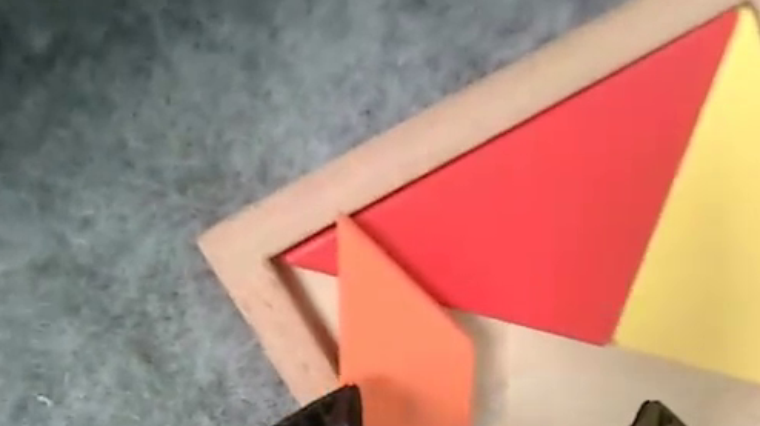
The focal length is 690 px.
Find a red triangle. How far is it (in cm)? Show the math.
Position in the image: (528, 231)
Opposite edges: (543, 113), (633, 279)
Apparent size = √((633 − 543)² + (279 − 113)²) = 189 px
True size ≈ 4.0 cm
Distance = focal length × true size / apparent size = 690 × 4.0 / 189 = 14.6 cm
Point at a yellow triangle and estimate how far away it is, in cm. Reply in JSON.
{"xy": [736, 294], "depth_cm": 15.2}
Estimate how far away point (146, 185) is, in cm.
13.8
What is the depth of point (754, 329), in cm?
15.6
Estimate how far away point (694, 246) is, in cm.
14.8
